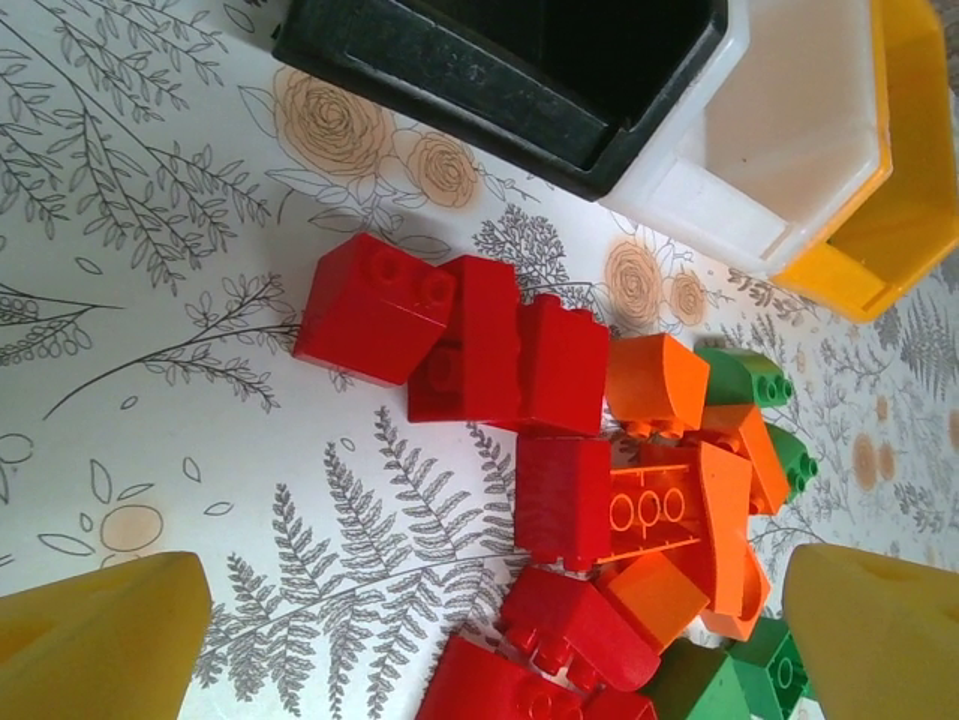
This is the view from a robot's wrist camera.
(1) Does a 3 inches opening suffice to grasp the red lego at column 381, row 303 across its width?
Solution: Yes
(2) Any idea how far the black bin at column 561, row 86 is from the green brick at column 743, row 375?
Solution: 6.3 inches
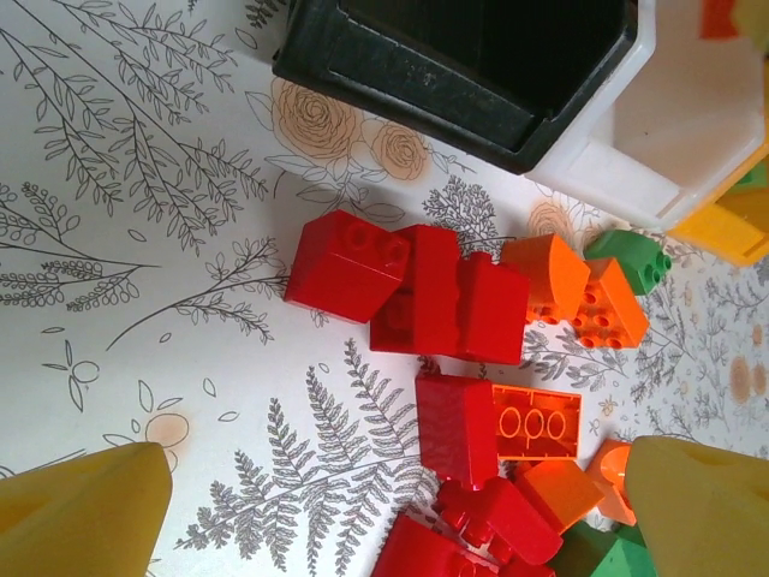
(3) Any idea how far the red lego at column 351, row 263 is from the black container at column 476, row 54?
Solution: 5.7 inches
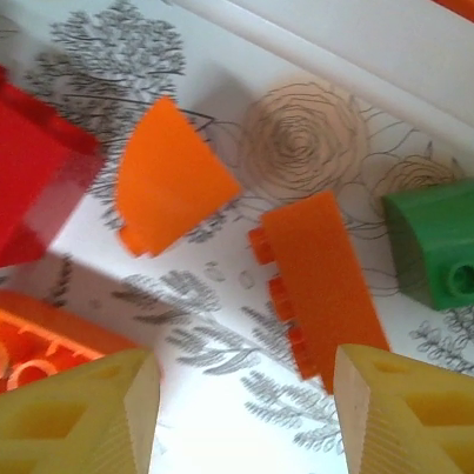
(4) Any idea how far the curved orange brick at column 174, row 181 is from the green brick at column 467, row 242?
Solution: 3.0 inches
